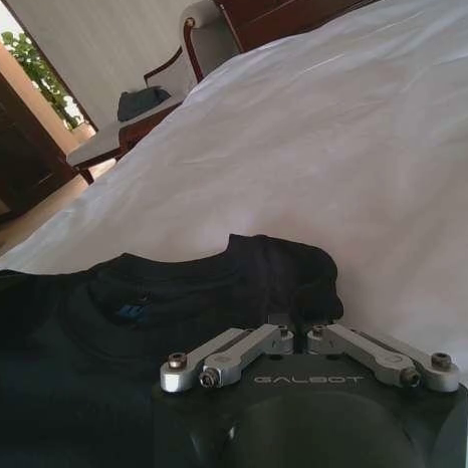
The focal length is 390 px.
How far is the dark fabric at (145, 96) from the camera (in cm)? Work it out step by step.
Physical size ≈ 44.1 cm
Edge pixels: (118, 110), (161, 88)
Size in pixels = √((161 - 118)² + (110 - 88)²) = 48 px
Depth = focal length · physical size / size in pixels = 390 · 44.1 / 48 = 358.3 cm
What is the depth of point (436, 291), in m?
0.205
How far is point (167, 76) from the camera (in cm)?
342.2
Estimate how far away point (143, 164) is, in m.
0.676
